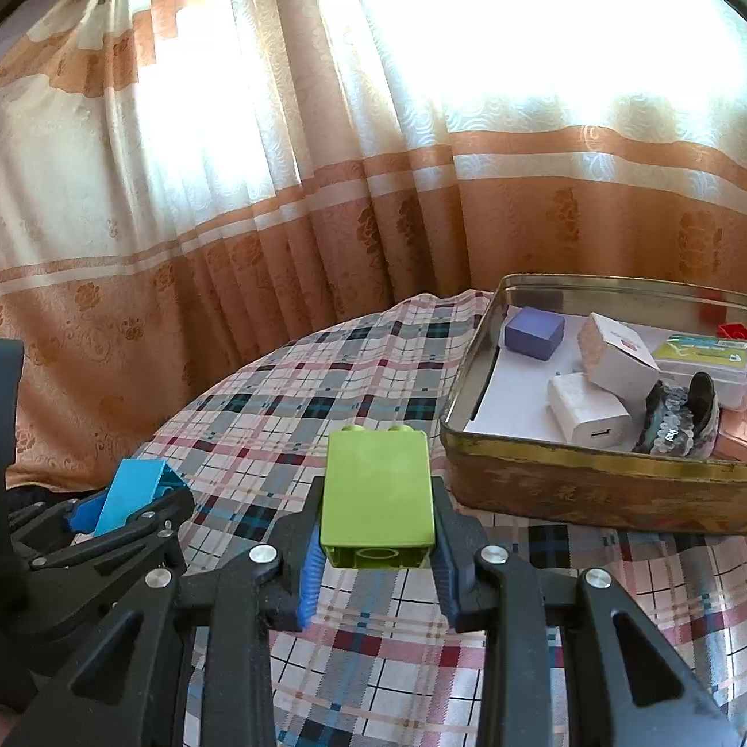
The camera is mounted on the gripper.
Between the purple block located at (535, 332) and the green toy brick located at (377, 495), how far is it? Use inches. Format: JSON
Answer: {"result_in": 8.0}
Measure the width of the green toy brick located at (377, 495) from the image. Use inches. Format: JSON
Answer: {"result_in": 1.2}
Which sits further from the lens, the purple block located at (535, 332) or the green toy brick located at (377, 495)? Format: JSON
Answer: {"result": "purple block"}
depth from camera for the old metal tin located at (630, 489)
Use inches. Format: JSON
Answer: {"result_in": 4.5}
